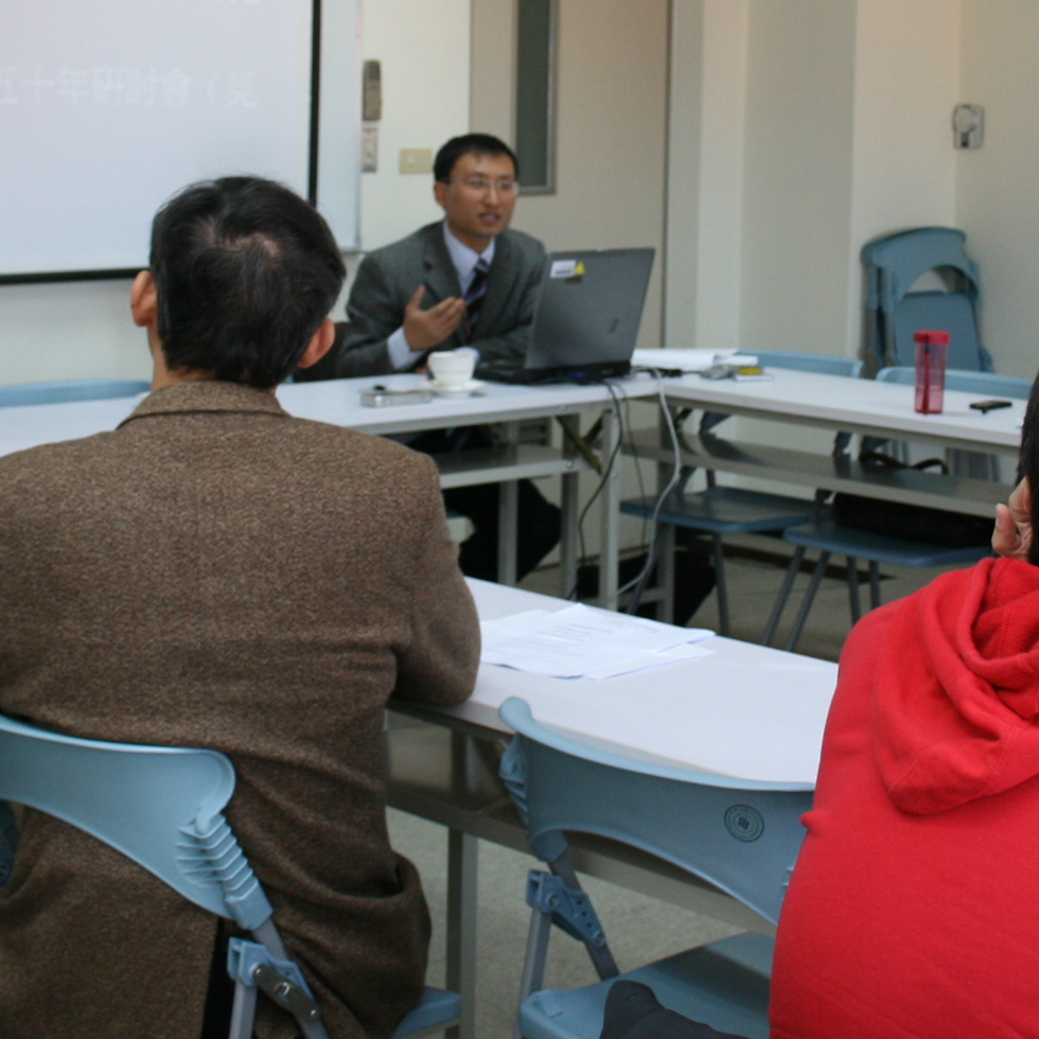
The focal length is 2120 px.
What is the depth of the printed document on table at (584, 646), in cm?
267.0
